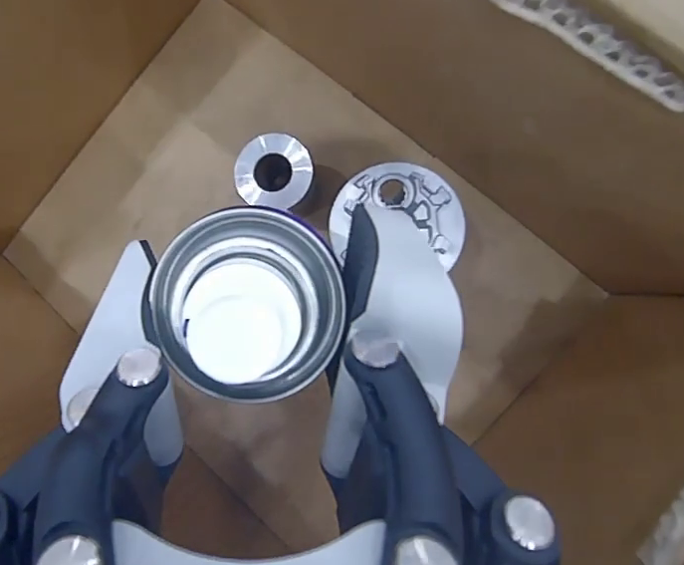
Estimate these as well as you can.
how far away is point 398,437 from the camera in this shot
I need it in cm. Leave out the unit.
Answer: 7.8
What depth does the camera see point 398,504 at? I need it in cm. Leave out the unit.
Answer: 7.0
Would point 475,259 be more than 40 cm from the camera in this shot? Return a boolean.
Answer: False
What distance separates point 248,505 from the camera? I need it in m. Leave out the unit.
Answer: 0.280
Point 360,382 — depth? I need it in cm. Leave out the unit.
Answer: 8.7
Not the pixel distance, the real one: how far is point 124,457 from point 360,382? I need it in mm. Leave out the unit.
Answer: 40
